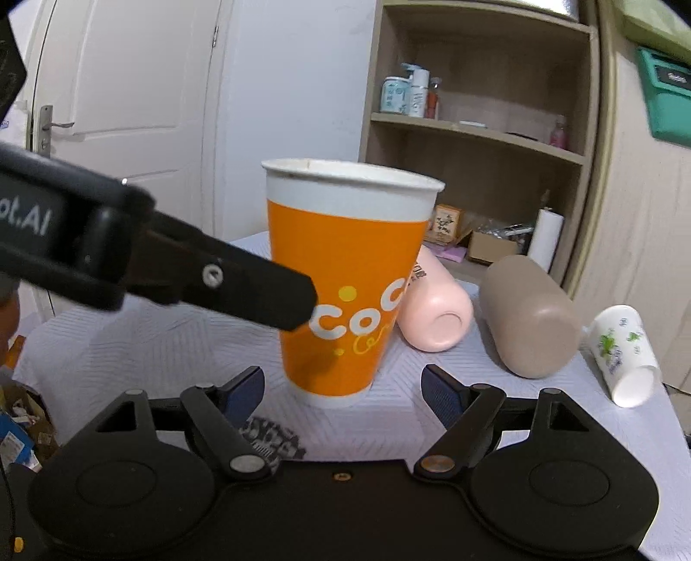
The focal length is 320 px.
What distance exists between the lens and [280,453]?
6.16 inches

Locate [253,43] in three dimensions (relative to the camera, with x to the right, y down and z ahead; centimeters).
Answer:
(-38.8, -110.7, 102.3)

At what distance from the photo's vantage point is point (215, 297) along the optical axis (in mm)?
66

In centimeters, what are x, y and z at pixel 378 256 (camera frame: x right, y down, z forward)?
(1.6, -1.8, 14.1)

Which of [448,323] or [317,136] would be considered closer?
[448,323]

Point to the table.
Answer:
(130,345)

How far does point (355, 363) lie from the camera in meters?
0.176

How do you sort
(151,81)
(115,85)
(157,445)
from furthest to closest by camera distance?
1. (151,81)
2. (115,85)
3. (157,445)

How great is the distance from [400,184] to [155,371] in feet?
0.643

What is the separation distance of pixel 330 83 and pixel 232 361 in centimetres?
112.8

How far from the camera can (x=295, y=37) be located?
0.950m

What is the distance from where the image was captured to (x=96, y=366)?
0.593ft

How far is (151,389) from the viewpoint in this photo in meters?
0.177

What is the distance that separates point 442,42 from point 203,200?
46.08 inches

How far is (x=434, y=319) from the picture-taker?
0.232 meters

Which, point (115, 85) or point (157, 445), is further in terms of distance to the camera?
point (115, 85)

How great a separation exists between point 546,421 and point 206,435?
0.083m

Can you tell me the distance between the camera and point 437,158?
853 mm

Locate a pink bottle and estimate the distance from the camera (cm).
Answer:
(436,311), 23.1 cm

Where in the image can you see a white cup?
[622, 354]

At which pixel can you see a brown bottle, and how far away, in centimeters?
(531, 315), 20.9 centimeters
